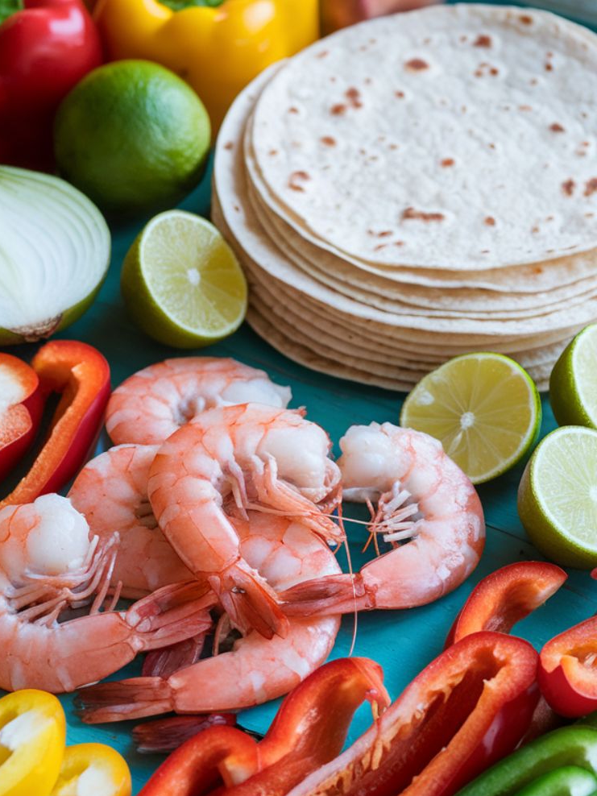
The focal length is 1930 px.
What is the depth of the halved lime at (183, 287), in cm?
71.7
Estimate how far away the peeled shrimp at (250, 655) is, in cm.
60.6
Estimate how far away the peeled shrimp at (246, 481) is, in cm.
63.3
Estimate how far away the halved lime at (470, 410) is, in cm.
67.7
